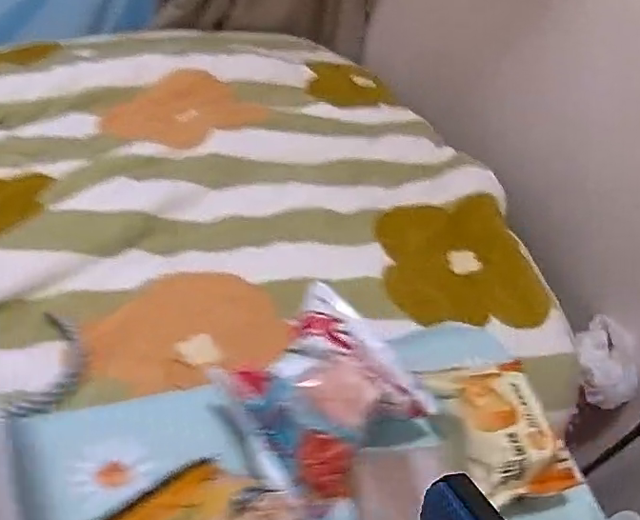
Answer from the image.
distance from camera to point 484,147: 47.9 in
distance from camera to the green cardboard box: Not in this picture
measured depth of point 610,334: 37.4 in
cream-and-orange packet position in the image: 514,430
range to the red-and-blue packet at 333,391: 12.9 in
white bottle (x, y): Can't see any white bottle
